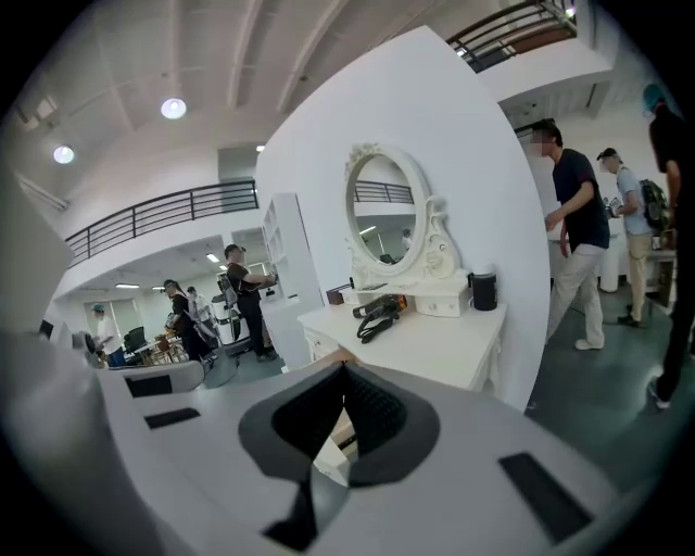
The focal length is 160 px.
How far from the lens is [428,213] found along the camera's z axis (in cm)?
56.9

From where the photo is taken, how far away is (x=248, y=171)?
11.434ft

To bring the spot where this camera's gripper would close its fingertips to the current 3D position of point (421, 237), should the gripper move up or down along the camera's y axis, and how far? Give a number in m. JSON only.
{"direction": "up", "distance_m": 0.236}

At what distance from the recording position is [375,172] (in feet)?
2.44

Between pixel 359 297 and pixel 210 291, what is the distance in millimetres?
4565

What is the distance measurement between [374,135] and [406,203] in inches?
16.57

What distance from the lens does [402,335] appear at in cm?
49.1

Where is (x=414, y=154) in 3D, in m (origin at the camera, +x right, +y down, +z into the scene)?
(0.286, -0.542, 0.566)

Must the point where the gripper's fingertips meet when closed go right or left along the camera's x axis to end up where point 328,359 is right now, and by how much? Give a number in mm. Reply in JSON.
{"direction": "left", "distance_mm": 61}

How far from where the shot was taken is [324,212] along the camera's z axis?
125.5 centimetres

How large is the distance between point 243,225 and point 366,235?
355.8cm

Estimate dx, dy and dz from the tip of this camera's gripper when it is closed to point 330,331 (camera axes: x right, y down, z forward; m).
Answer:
(-0.061, 0.156, 0.574)

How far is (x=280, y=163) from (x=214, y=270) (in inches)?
139.20

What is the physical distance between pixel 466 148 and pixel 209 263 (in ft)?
17.11

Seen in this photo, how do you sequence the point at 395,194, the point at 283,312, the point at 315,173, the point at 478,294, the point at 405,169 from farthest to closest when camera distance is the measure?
the point at 283,312
the point at 315,173
the point at 395,194
the point at 405,169
the point at 478,294

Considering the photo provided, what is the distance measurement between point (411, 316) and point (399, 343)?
0.592 feet

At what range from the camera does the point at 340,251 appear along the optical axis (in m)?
1.23

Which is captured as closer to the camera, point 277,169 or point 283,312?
point 283,312

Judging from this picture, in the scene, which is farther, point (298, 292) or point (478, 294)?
point (298, 292)

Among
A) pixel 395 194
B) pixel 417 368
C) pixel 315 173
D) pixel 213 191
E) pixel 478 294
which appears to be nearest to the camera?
pixel 417 368

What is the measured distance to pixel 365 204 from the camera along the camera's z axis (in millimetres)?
877

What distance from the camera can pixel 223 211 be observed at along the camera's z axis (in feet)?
10.15

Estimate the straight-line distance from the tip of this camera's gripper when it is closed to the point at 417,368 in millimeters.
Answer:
309

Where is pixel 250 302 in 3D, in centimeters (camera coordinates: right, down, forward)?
(-130.3, 26.9, 203.5)

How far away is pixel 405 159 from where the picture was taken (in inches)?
22.21

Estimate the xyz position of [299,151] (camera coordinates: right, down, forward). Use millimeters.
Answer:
(-463, -1281, 1324)

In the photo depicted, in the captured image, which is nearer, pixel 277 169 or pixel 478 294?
pixel 478 294
